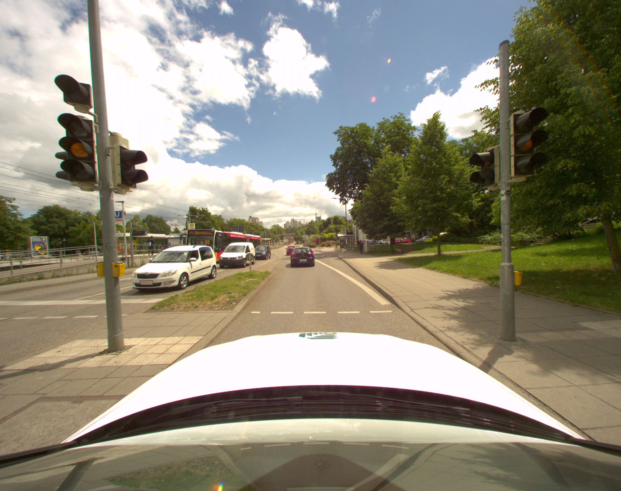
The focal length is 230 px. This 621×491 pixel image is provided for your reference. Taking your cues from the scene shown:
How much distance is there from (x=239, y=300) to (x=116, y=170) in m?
3.73

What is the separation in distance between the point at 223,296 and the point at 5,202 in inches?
1489

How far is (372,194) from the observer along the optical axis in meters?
23.7

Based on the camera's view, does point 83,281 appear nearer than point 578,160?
No

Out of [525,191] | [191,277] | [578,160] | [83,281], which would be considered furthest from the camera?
[83,281]

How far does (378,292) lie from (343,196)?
27.2 metres

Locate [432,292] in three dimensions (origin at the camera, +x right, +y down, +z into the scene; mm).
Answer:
(3148, 1293, 6244)

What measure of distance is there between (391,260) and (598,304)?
11.7 metres

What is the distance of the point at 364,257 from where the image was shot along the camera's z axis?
2091cm

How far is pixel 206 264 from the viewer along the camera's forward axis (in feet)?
33.9

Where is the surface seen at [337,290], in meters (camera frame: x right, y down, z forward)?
(0.76, 1.52, 7.70)

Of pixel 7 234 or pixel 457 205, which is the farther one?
pixel 7 234

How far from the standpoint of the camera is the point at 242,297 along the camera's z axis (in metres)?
6.22

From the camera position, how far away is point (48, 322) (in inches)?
196

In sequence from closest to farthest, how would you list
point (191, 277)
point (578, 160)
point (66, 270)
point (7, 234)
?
point (578, 160) → point (191, 277) → point (66, 270) → point (7, 234)

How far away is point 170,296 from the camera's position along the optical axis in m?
7.36

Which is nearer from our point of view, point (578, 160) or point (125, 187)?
point (125, 187)

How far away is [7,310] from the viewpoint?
5.96 meters

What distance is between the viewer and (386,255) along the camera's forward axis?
21006mm

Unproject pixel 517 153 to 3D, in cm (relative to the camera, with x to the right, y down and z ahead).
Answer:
(268, -119, 307)

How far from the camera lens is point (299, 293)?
23.9 feet

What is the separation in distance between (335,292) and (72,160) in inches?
245

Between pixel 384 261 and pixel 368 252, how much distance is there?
9.83 meters
